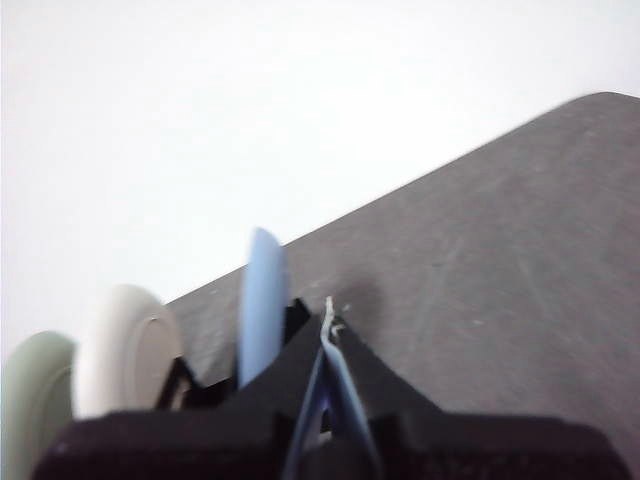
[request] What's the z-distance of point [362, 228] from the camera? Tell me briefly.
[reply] Roughly 0.739 m from the viewpoint.
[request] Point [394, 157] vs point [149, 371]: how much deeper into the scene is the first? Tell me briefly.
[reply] 0.319 m behind.
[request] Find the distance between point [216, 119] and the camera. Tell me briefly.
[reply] Depth: 0.734 m.
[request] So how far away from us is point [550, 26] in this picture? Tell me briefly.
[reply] It's 0.693 m away.
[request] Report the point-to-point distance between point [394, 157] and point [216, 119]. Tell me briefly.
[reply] roughly 0.304 m
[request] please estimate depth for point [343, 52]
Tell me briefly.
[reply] Approximately 0.699 m.
